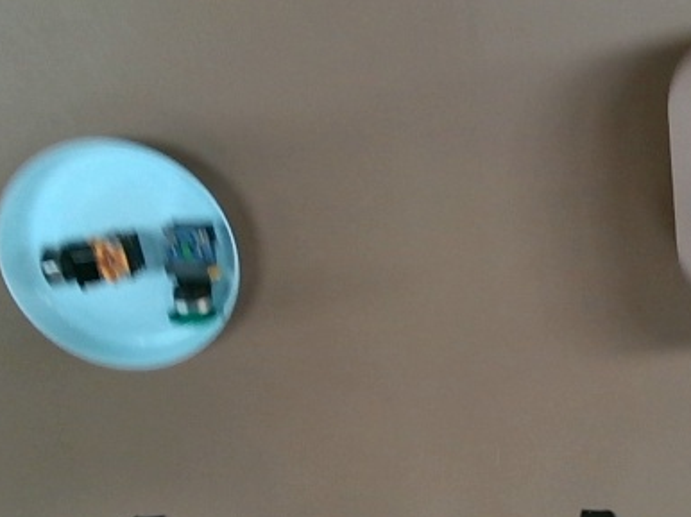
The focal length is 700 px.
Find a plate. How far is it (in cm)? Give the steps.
Position in the image: (85, 188)
Edge pixels: (26, 162), (209, 344)
Size in pixels = sqrt((209 - 26)^2 + (344 - 162)^2) = 258 px
Real size: about 19.0 cm
Distance = focal length * real size / size in pixels = 700 * 19.0 / 258 = 51.6 cm
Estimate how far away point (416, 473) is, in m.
0.628
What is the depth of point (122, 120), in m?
0.515
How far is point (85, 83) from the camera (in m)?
0.505
